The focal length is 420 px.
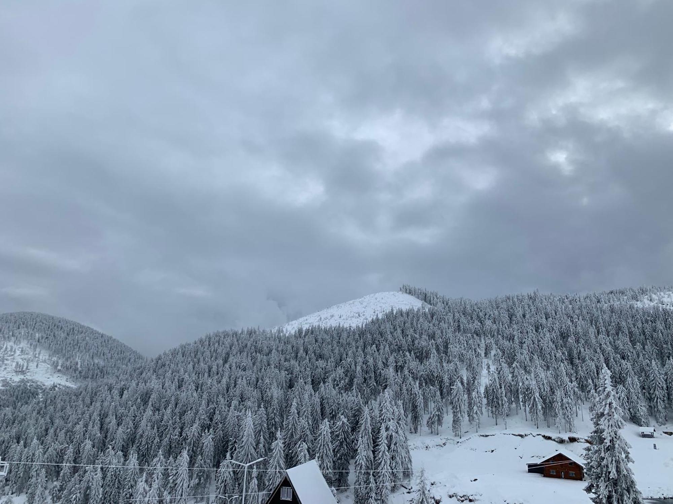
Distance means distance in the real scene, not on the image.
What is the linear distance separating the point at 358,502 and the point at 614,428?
46678mm

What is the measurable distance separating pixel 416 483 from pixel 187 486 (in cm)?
4181

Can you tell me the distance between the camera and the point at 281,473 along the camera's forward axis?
71.6 meters

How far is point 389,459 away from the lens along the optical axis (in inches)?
2810

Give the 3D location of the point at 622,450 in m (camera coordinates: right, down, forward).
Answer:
(24.00, 16.66, 35.38)

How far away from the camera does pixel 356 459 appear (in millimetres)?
72750

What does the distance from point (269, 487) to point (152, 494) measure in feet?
72.3

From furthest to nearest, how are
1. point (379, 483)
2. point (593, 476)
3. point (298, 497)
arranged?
1. point (379, 483)
2. point (298, 497)
3. point (593, 476)

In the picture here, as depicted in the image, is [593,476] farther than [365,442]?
No

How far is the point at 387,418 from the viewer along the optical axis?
7600 cm

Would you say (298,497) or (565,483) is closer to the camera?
(298,497)

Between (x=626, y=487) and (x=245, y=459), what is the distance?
63.8 meters

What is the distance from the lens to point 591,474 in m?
36.6

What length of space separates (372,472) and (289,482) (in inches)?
1034

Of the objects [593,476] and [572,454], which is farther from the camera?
[572,454]

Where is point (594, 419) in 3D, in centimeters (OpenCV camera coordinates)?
(2261, 1473, 3697)

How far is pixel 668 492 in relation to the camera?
6956 cm

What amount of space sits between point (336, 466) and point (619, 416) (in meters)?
56.5

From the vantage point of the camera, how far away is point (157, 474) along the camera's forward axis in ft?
259

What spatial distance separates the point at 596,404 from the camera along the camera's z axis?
3688cm

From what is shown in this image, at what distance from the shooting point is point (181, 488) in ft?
248

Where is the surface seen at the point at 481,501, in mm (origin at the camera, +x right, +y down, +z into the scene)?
(22593, 39057, 65938)

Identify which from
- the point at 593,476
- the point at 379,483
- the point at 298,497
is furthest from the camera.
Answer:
the point at 379,483
